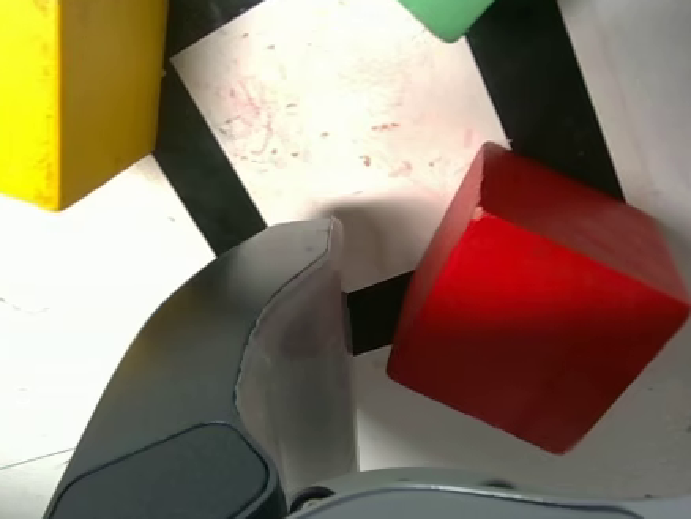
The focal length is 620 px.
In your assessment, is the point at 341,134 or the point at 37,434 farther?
the point at 37,434

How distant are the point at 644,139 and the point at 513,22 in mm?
36

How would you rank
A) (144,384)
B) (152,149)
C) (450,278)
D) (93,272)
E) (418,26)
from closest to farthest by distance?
(144,384), (450,278), (418,26), (152,149), (93,272)

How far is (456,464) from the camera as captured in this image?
179 millimetres

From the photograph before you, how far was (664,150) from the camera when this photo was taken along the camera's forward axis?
5.04 inches

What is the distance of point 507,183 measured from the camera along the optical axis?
0.12 m

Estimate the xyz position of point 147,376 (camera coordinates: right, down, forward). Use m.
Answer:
(-0.027, 0.016, 0.084)

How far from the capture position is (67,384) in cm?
20.0

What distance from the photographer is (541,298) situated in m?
0.10

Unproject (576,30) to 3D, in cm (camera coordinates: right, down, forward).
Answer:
(4.5, -4.4, 12.1)

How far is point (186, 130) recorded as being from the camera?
149mm

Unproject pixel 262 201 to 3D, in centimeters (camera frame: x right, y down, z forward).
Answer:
(-2.1, -1.4, 15.3)

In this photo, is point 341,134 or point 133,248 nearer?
point 341,134

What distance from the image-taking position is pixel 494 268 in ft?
0.34

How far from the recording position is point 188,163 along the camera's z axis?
0.501ft

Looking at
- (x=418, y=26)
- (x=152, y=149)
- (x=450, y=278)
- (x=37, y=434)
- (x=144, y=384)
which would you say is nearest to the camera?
(x=144, y=384)

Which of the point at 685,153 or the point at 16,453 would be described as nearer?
the point at 685,153

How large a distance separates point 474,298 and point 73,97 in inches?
3.16

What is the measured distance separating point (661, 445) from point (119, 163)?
0.15 meters

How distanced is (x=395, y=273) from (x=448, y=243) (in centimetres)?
4.2

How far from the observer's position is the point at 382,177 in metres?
0.14
